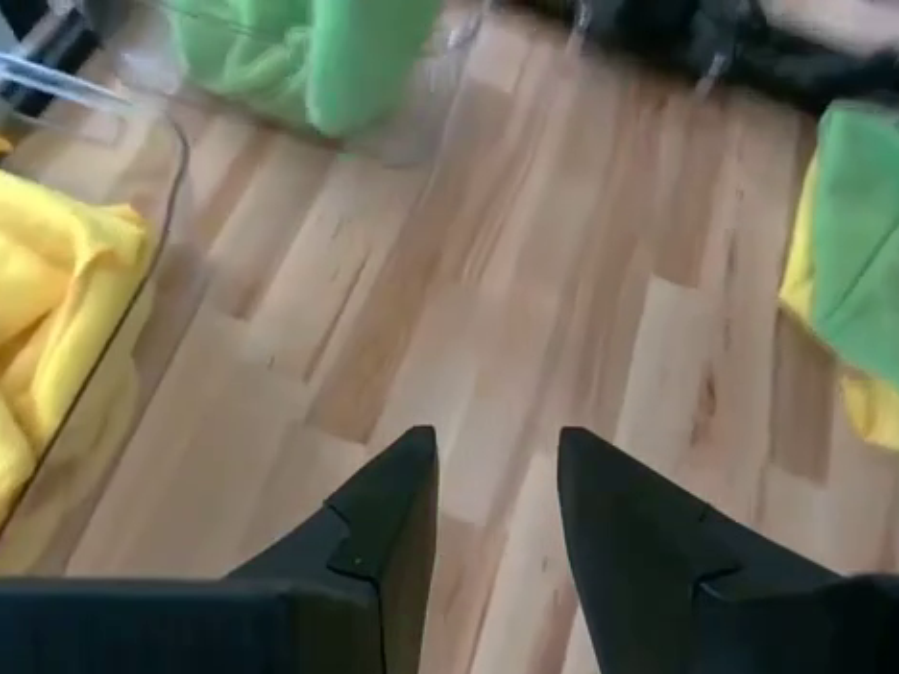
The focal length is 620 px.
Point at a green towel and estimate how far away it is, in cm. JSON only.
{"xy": [314, 58], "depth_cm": 36.4}
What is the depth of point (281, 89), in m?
0.393
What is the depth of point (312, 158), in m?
0.418
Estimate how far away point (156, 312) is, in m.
0.359
